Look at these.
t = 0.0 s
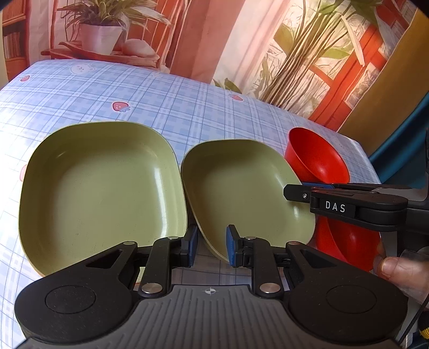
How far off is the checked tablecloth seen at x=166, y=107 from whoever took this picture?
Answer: 11.0 inches.
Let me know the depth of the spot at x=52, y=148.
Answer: 5.6 inches.
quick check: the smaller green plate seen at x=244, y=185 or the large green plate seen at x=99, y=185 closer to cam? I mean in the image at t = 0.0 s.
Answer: The large green plate.
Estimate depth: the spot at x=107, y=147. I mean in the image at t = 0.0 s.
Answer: 6.9 inches.
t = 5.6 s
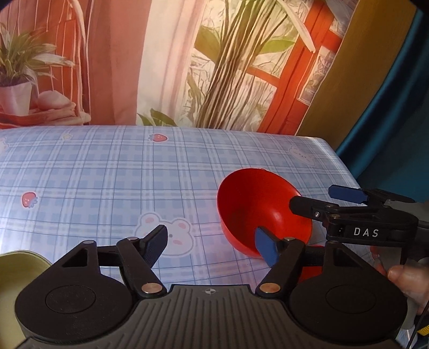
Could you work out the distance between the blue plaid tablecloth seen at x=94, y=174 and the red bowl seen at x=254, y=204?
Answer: 8.1 inches.
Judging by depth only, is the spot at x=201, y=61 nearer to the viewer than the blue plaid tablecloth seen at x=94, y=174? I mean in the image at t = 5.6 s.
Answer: No.
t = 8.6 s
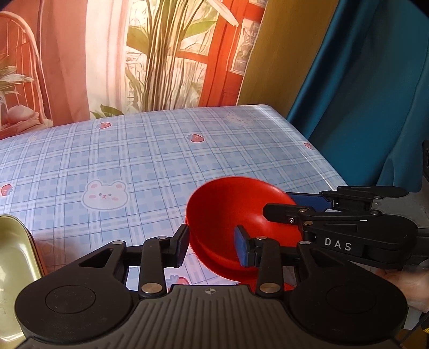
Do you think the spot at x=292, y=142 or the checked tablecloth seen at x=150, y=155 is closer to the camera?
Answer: The checked tablecloth seen at x=150, y=155.
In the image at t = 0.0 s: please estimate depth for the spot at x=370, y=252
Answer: 7.4 inches.
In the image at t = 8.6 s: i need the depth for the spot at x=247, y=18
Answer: 13.3 inches.
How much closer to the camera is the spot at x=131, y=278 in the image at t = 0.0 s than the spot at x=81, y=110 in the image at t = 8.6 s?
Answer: 12.4 inches.
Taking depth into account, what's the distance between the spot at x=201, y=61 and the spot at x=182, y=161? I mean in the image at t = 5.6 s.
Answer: 7.7 inches.
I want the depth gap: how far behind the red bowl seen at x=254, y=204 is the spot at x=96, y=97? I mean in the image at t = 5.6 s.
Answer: 4.0 inches.
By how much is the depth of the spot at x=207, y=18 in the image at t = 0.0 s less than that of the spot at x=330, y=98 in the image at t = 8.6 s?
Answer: 6.3 inches.
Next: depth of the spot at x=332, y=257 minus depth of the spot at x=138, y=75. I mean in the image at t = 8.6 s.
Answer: -12.0 inches.
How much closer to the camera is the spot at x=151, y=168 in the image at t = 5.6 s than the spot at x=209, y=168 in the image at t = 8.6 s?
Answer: 1.7 inches.
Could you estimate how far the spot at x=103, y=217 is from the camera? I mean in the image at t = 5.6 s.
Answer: 7.7 inches.
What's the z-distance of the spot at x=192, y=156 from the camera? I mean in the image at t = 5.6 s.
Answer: 11.7 inches.
